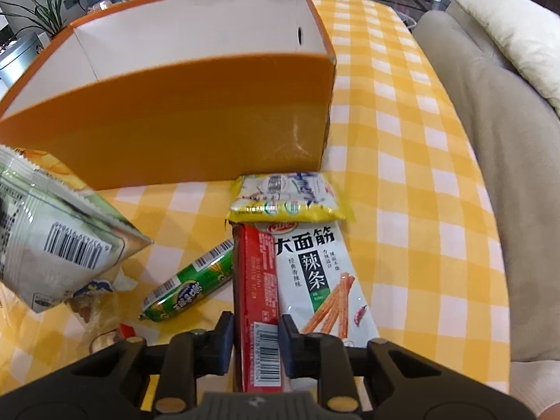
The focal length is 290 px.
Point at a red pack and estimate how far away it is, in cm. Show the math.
Position in the image: (256, 308)
Endpoints: (234, 308), (278, 307)
Apparent size = sqrt((278 - 234)^2 + (308 - 307)^2) = 44 px
Actual size: about 2.3 cm
Distance = focal length * actual size / apparent size = 290 * 2.3 / 44 = 15.2 cm
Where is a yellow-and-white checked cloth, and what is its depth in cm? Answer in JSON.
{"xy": [421, 240], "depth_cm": 20.5}
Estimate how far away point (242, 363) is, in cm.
12.7
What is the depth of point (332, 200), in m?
0.206
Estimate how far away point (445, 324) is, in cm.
17.8
